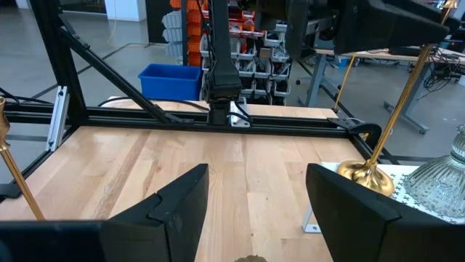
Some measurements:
Relative to my fingers, the short gold candlestick at column 5, row 153 is on my left.
Depth-wise, along the approach, the short gold candlestick at column 5, row 153 lies in front of the fingers by 10 centimeters.
